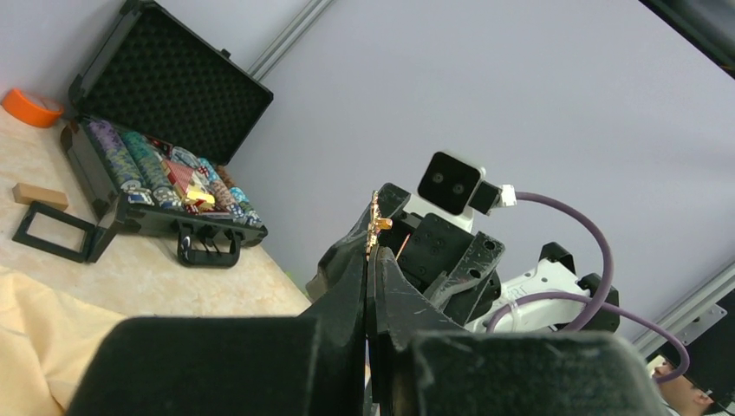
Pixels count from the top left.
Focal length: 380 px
the point at (x=636, y=263) depth from viewpoint (inches): 29.0
measured depth of the point at (x=191, y=233) (inches): 23.5
camera depth of the point at (x=146, y=293) (inches): 19.2
the point at (x=412, y=271) camera depth (inches): 10.0
Euclidean distance the point at (x=566, y=61) to the point at (x=218, y=72) (inches): 27.4
sensor-to-point at (x=98, y=318) distance (inches): 15.9
distance camera to the point at (x=566, y=61) (inches): 30.0
